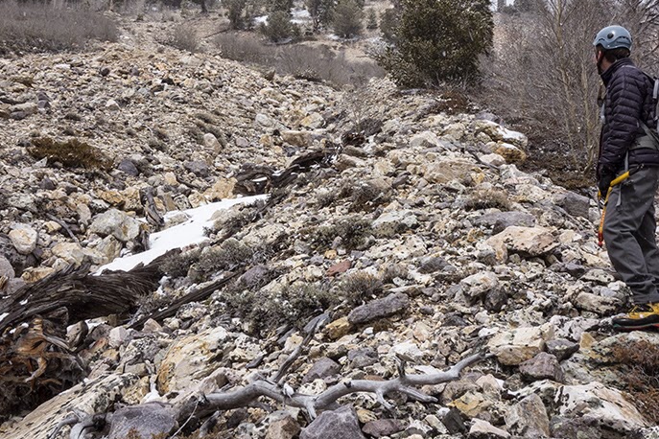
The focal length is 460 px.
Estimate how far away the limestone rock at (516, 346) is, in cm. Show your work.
Edge pixels: (490, 352), (544, 339)
Physical size ~ 31.6 cm
Size in pixels = sqrt((544 - 490)**2 + (352 - 339)**2) = 56 px
Depth = focal length * physical size / size in pixels = 460 * 31.6 / 56 = 259.6 cm
